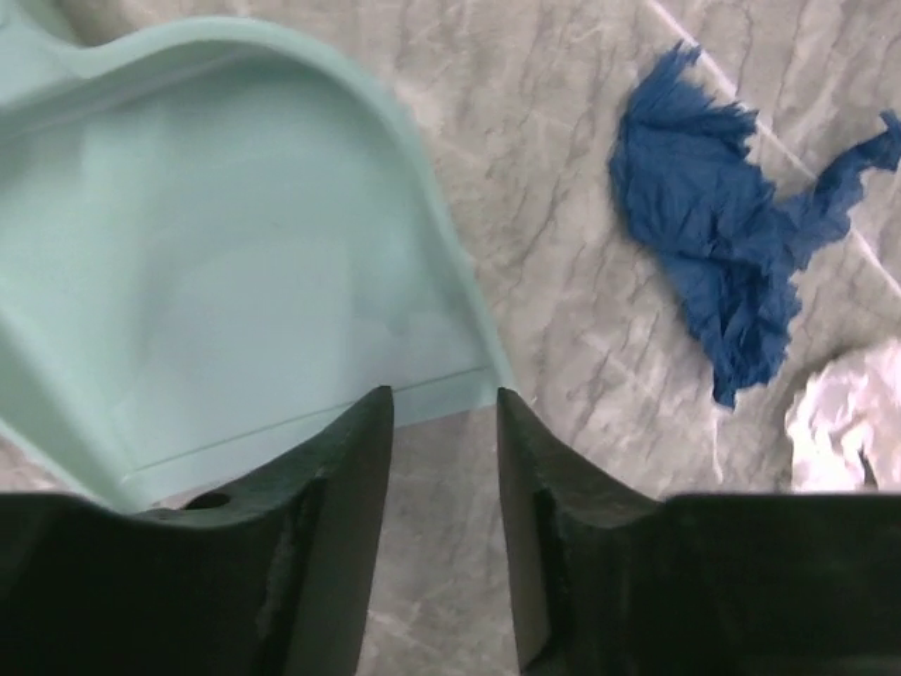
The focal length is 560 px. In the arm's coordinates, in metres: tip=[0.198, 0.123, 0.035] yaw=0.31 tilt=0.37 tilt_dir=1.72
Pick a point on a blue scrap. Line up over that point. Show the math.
Blue scrap: pixel (698, 204)
Going straight down, the gripper lands at: (440, 351)
Gap right in the image ~ 0.067 m
Gap up in the image ~ 0.049 m
Image right, in the arm's axes = (cos(yaw), sin(yaw)) = (cos(0.31), sin(0.31)) = (0.952, 0.305)
Image up, in the arm's axes = (-sin(yaw), cos(yaw)) = (-0.305, 0.952)
Move = gap right * image right + gap up * image up = 0.067 * (0.952, 0.305) + 0.049 * (-0.305, 0.952) = (0.049, 0.067) m
Target = tip + move = (0.198, 0.123) + (0.049, 0.067) = (0.247, 0.190) m
Distance to move = sqrt(0.049**2 + 0.067**2) = 0.083 m
Lined up to begin with (within 0.02 m)? 0.083 >= 0.02, so no
